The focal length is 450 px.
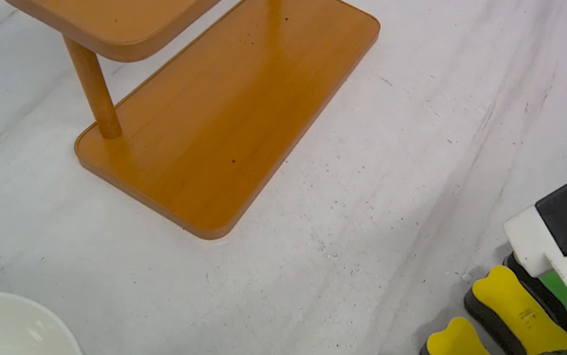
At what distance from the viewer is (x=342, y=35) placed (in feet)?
1.507

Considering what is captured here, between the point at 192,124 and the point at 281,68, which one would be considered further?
the point at 281,68

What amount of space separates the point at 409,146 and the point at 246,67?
163 millimetres

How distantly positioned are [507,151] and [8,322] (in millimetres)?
389

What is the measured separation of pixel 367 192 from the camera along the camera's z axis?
14.24 inches

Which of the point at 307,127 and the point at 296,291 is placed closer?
the point at 296,291

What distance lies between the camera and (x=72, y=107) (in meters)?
0.390

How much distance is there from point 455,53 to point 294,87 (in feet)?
0.629

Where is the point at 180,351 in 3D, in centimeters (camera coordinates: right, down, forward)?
(-6.1, 10.1, 28.8)

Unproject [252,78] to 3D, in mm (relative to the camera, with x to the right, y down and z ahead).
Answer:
(-24, -83, 413)

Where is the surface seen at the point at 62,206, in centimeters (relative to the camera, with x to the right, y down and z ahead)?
(-15.3, 2.0, 33.9)

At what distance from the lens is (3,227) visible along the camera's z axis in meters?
0.328

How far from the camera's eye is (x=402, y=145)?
39.2 cm

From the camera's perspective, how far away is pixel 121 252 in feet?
1.056

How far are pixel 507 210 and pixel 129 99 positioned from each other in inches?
12.87

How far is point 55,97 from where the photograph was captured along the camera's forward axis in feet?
1.294

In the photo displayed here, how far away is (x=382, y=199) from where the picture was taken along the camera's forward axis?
1.176 feet

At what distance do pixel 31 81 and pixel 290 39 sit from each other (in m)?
0.227

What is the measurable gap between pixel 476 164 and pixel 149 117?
283 mm

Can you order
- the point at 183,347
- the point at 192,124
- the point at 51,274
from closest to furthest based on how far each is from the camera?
the point at 183,347
the point at 51,274
the point at 192,124

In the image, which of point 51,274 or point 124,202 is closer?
point 51,274

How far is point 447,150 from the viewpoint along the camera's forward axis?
39.2 cm

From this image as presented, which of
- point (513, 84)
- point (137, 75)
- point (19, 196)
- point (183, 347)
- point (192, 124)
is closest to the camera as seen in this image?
point (183, 347)
